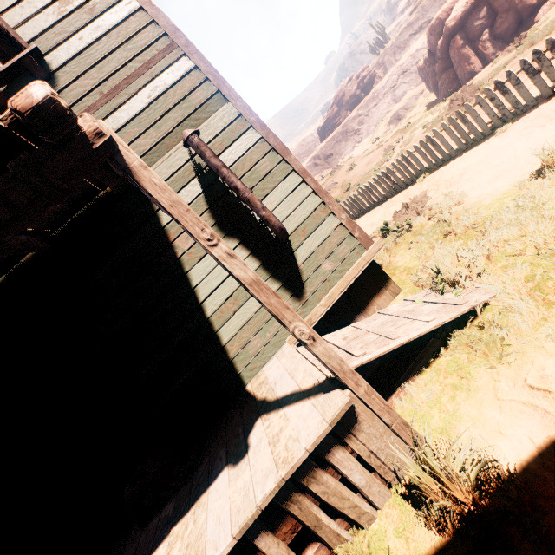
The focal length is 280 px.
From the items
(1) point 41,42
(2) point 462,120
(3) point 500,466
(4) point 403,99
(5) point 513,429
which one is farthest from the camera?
(4) point 403,99

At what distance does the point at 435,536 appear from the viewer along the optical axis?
6.05 ft

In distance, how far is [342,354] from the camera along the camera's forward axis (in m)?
2.92

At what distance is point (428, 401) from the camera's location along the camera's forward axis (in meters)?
2.64

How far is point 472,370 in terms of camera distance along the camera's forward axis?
254cm

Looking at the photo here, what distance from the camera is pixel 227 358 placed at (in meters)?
3.87

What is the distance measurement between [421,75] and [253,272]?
33.2 metres

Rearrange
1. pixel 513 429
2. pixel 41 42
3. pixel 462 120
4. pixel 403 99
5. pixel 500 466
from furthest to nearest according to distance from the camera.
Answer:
pixel 403 99 → pixel 462 120 → pixel 41 42 → pixel 513 429 → pixel 500 466

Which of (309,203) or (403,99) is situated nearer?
(309,203)

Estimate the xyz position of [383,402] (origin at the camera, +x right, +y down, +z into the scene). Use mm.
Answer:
(885, 1044, 2312)

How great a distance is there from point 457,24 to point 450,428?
83.1ft

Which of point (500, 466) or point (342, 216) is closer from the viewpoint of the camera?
point (500, 466)

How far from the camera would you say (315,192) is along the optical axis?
417cm

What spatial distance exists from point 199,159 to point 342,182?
2525 cm

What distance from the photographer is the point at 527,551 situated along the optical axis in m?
1.50

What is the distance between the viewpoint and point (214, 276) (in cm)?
387

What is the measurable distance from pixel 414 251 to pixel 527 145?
9.22 ft

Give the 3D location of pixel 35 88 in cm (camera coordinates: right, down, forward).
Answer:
(-121, -95, 139)

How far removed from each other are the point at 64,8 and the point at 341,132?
153 ft

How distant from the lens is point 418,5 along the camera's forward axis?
45688mm

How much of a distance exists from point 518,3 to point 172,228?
24.2m

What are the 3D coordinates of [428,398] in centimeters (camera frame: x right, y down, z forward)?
(140, 112, 257)

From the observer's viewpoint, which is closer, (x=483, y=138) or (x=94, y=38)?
(x=94, y=38)
